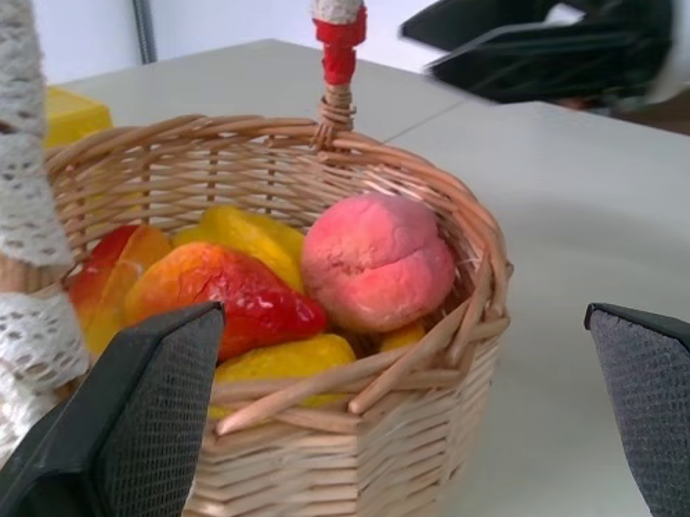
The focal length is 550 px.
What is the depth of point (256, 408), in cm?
12.8
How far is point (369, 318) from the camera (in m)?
0.223
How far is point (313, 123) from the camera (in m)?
0.274
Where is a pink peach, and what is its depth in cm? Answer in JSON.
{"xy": [376, 259], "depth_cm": 21.7}
